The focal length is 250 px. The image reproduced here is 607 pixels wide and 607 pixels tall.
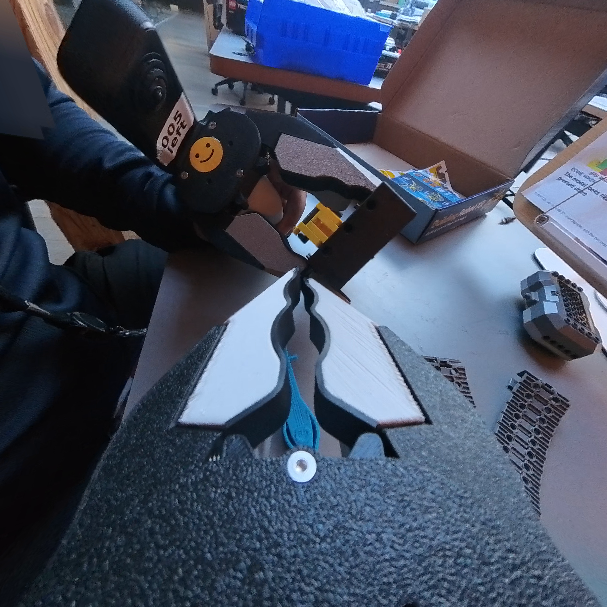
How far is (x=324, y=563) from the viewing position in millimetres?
40

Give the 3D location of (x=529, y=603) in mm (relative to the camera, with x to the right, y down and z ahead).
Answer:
(33, 43, 37)

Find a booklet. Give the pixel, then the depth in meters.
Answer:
[427, 190], 0.455 meters

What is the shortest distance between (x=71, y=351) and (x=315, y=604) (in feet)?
0.87

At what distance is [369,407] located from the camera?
2.65 inches

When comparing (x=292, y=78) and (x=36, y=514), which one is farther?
(x=292, y=78)

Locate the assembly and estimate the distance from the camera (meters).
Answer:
[361, 233], 0.135 meters

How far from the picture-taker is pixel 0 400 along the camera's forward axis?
0.536ft

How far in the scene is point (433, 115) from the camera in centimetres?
49.9

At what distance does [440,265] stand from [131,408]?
0.37 m

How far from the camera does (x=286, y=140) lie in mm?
176

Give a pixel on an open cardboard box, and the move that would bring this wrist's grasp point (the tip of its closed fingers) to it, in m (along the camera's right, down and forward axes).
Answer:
[476,82], offset (0.312, -0.384, 0.305)

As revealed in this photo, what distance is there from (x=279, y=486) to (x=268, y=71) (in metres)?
0.76

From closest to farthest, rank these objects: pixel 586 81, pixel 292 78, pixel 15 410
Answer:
pixel 15 410
pixel 586 81
pixel 292 78

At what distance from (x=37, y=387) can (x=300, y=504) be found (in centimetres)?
23.7

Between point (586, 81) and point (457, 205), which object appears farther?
point (586, 81)

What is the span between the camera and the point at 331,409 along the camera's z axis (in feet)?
0.23

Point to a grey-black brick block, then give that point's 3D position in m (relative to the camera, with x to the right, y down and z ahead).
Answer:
(558, 315), at (0.250, 0.012, 0.249)

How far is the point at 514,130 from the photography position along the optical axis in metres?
0.42

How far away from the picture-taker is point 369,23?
0.53 m

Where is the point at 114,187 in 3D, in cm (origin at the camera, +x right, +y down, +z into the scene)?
(-19.9, -12.3, 26.9)
